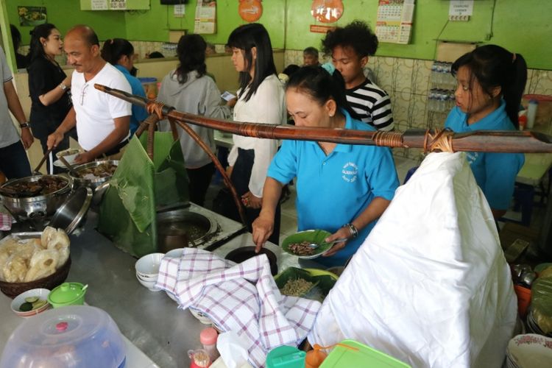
the large cooking pot @ x=182, y=229 to the white ceramic bowl @ x=28, y=294 straight line ... 0.65 metres.
distance camera to the green plate @ x=308, y=238 ... 2.10 metres.
camera depth of the white ceramic bowl @ x=28, y=294 ... 1.75 metres.
Euclidean the pot lid @ x=72, y=210–the spot at x=477, y=245 ... 1.44 metres.
the spot at x=425, y=255 observed depth ... 1.32 metres.
the large cooking pot @ x=182, y=229 camera range ... 2.25 metres.
the pot lid @ x=72, y=210 range from camera ... 2.11 metres.
